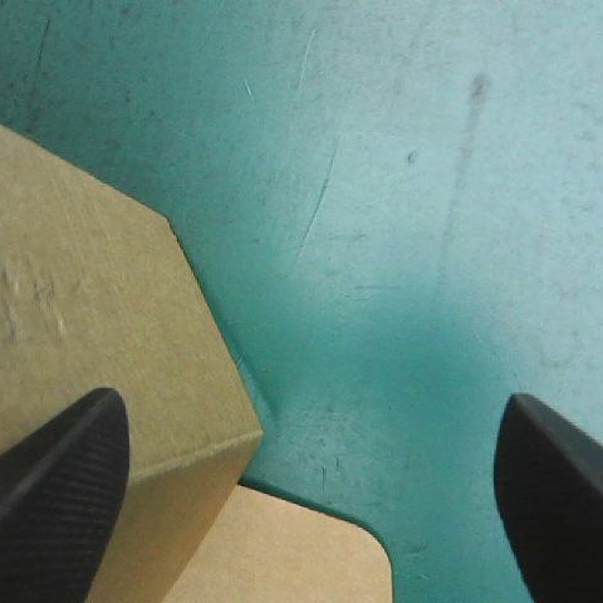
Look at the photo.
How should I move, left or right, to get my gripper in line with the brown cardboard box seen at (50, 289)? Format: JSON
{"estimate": "left"}

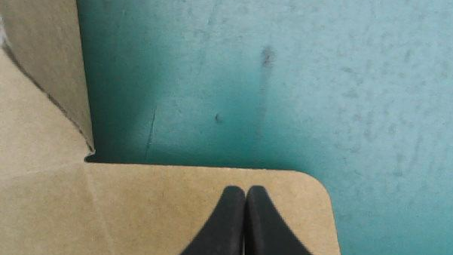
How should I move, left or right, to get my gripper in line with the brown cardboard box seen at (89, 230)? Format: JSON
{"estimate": "left"}

